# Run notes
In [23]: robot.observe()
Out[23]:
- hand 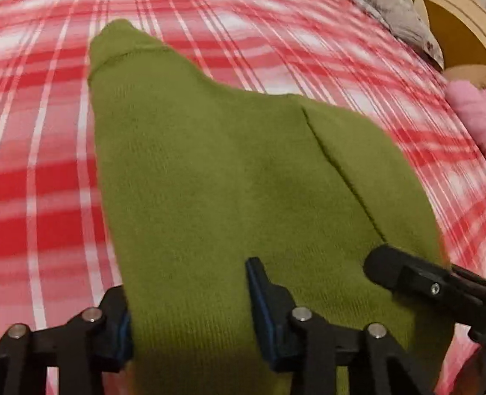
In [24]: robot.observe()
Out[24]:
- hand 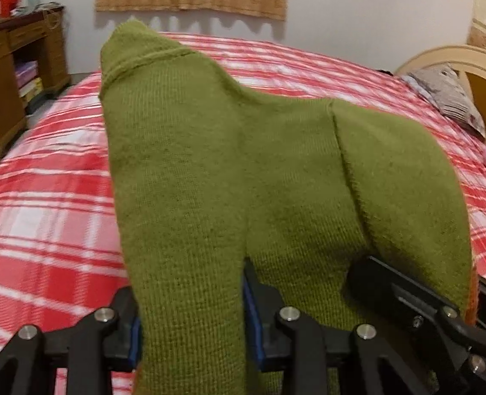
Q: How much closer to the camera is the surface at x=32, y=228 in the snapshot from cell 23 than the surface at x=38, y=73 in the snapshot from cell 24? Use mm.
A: 1312 mm
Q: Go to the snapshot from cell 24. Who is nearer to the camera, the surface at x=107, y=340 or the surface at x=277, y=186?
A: The surface at x=107, y=340
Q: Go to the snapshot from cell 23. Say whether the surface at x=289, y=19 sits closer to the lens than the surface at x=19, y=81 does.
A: No
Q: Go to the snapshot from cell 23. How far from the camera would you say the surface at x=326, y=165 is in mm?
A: About 175 mm
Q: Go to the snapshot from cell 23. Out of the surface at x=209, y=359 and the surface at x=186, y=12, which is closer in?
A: The surface at x=209, y=359
